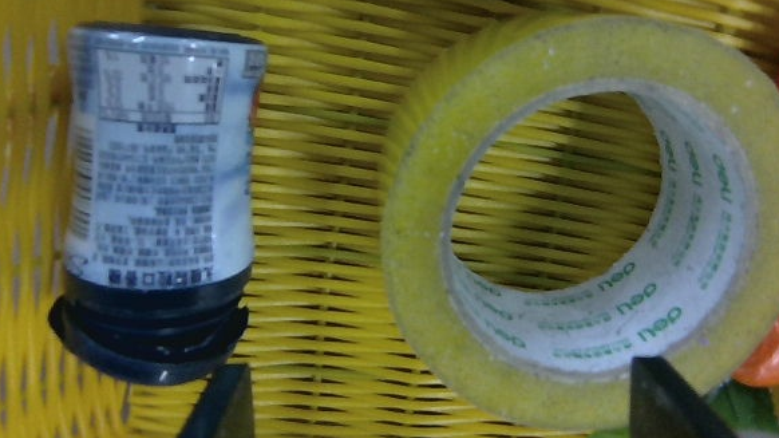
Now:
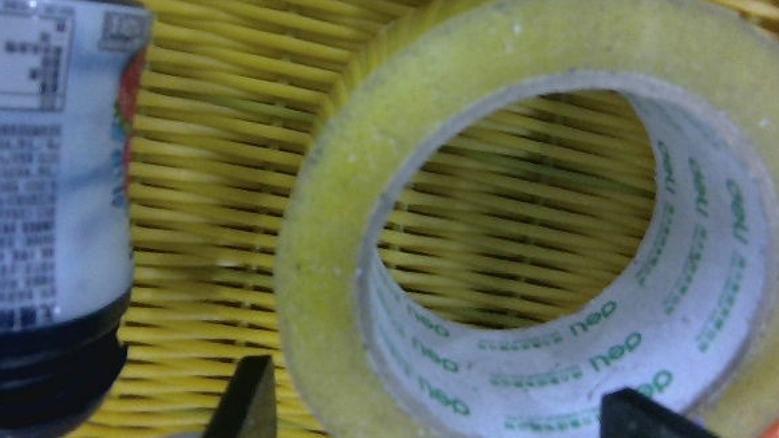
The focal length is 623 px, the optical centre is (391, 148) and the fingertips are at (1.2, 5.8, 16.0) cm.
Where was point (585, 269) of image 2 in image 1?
[601, 236]
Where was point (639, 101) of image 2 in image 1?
[642, 99]
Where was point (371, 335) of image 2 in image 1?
[451, 282]
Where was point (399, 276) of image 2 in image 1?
[454, 247]
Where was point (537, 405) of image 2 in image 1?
[576, 341]
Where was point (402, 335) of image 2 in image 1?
[467, 291]
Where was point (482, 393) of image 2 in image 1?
[533, 334]
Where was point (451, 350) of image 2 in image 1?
[505, 305]
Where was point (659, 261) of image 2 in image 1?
[667, 227]
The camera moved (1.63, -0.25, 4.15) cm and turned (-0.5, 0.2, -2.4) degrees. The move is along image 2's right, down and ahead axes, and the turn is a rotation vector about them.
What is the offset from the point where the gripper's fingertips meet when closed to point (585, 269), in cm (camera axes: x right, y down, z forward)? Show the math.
Match in image 1: (601, 236)
Lens distortion: small
Without the rotation = (601, 236) rotated by (0.5, -0.2, 2.4) degrees = (595, 239)
Shift in y = 239 - 269 = -30 px
Pixels from centre = 239 - 148 = 91 px
Depth = (focal length * move down - pixels from centre * move ahead) / shift = (623 * (-0.25) - 91 * 4.15) / (-30) = (-155.75 - 377.65) / (-30) = -533.4 / (-30) = 17.8 cm
Right of the camera = (x - centre x) * depth / focal length = (585 - 391) * 17.8 / 623 = 5.5 cm
Down from the camera = (y - centre y) * depth / focal length = (269 - 148) * 17.8 / 623 = 3.5 cm
From the fingertips = (right, down, depth) - fingertips = (5.5, 3.5, 17.8) - (1.2, 5.8, 16.0) = (4.3, -2.3, 1.8) cm
Is that point where the fingertips would close? no
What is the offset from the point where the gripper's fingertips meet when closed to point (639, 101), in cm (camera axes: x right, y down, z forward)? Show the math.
Match in image 1: (642, 99)
Lens distortion: small
Without the rotation = (642, 99) rotated by (0.5, -0.2, 2.4) degrees = (642, 104)
Shift in x = 642 - 639 = 3 px, too small to triangulate
Estimated depth ≈ 15.1 cm
Right of the camera = (x - centre x) * depth / focal length = (639 - 391) * 15.1 / 623 = 6.0 cm
Down from the camera = (y - centre y) * depth / focal length = (101 - 148) * 15.1 / 623 = -1.1 cm
From the fingertips = (right, down, depth) - fingertips = (6.0, -1.1, 15.1) - (1.2, 5.8, 16.0) = (4.8, -6.9, -0.9) cm
Is that point where the fingertips would close? no
